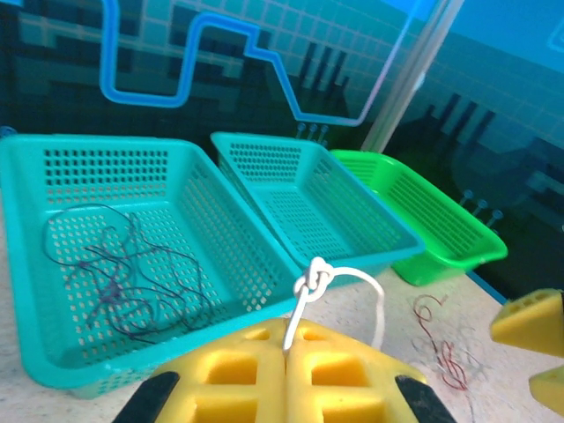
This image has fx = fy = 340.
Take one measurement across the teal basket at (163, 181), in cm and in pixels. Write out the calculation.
Real span ≈ 25.9 cm
Opposite edges: (10, 271), (277, 243)
Apparent span = √((277 − 10)² + (271 − 243)²) = 268 px
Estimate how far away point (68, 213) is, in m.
0.481
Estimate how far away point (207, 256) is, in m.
0.501
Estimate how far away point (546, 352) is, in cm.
28.4
